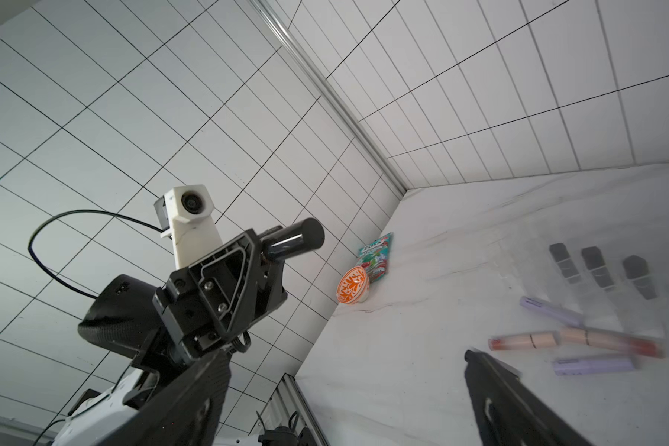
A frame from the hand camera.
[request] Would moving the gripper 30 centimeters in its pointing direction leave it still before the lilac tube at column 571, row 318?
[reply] no
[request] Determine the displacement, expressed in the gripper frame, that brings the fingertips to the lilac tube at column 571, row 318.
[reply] 33.7 centimeters to the right / 19.9 centimeters down / 21.6 centimeters forward
